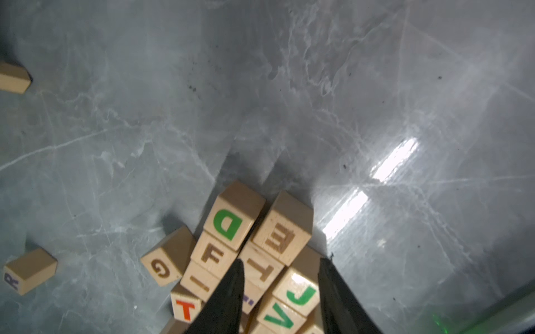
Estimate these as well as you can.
Operator: Sighting down the gripper, is the bright glare at (398, 157) within 0.036 metres of that line? Yes or no?
Robot: No.
Operator: If we only count the gripper's forward direction, how far is the bright glare at (398, 157) from the fingertips?
Robot: Approx. 0.048 metres.
